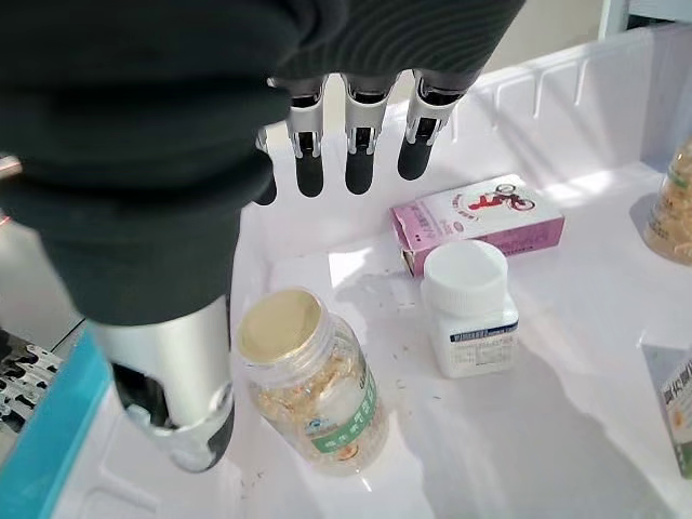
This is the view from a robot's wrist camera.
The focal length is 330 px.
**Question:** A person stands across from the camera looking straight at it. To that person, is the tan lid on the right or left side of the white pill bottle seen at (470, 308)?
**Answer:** right

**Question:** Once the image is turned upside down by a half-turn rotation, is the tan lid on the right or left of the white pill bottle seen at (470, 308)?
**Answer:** right

